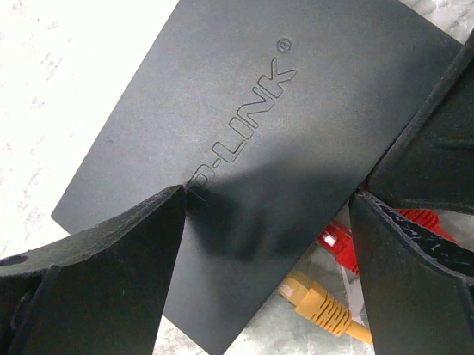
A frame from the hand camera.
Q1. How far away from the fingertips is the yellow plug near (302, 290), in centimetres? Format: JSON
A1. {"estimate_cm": 4.2}

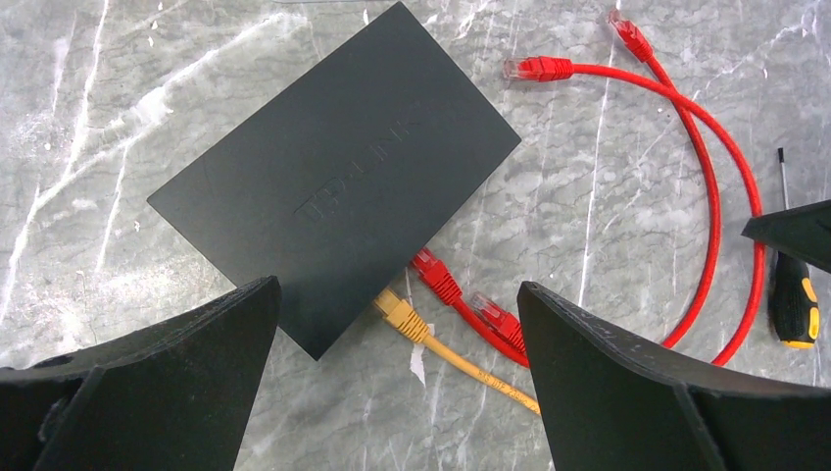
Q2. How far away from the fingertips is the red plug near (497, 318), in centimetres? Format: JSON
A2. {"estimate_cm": 10.4}

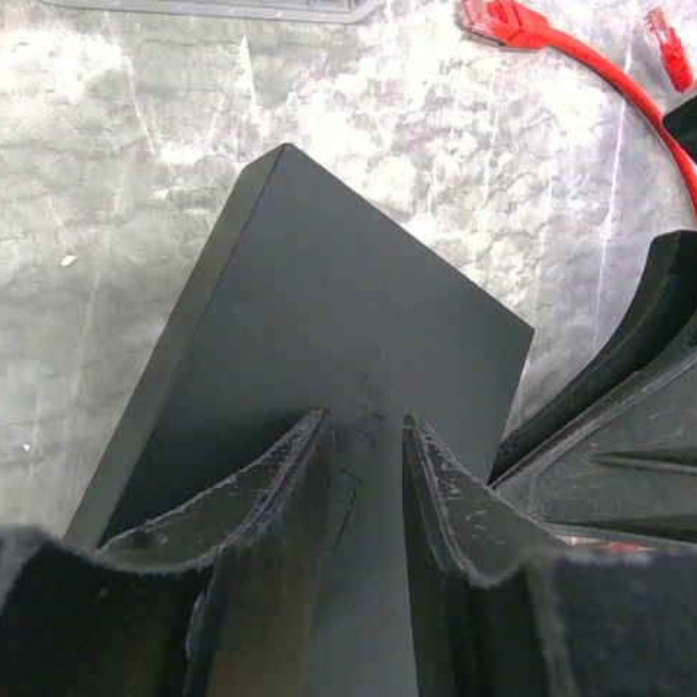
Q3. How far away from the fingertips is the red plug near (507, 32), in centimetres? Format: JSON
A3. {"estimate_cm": 16.4}

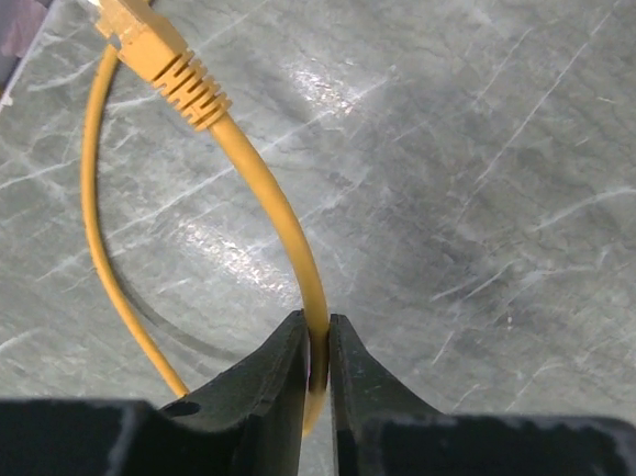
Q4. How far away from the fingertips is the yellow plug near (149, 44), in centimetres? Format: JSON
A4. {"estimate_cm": 8.8}

